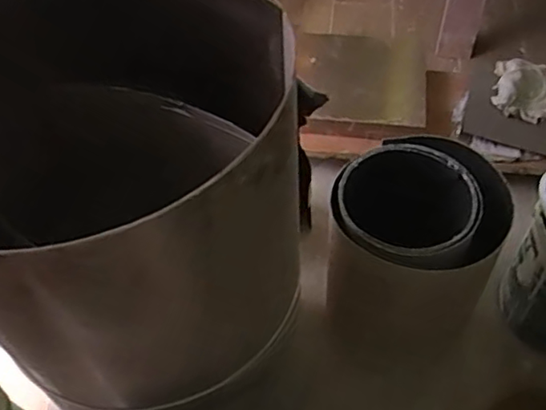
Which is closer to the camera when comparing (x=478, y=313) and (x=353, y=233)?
(x=353, y=233)

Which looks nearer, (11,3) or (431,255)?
(11,3)

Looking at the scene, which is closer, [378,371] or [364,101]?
[378,371]

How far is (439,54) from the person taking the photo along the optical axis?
2000 mm

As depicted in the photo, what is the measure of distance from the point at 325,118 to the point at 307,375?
44.6 cm

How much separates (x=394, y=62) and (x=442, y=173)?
479mm

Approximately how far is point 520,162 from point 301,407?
57.8 centimetres

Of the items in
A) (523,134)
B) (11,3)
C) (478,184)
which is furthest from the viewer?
(523,134)

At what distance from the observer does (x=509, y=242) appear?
38.63 inches

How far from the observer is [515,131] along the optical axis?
3.642 ft

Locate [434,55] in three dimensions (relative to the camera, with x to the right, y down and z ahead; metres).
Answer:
(0.548, -0.507, 2.010)

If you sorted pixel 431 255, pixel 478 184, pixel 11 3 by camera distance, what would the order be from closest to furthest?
pixel 11 3, pixel 431 255, pixel 478 184

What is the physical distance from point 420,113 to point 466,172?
375mm

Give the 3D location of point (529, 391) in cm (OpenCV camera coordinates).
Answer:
(38.1, 27.7, 88.7)

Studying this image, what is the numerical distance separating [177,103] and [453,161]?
1.193 feet

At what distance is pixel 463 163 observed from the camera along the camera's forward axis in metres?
0.725

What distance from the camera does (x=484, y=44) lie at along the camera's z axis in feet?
7.241

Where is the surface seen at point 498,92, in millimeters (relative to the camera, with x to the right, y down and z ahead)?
(432, -215, 1132)

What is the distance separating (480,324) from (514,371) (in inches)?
3.23

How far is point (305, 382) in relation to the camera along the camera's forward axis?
87.6 cm

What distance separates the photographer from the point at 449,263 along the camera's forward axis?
63.5cm

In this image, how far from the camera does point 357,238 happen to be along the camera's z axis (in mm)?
665

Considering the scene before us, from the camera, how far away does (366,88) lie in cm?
112.5
